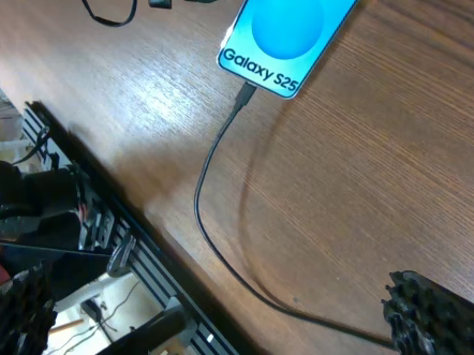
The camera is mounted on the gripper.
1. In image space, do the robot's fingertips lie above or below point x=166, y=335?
above
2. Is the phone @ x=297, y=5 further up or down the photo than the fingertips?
up
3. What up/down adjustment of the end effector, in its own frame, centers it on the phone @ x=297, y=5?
69 mm up
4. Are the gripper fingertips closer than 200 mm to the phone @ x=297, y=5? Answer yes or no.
no
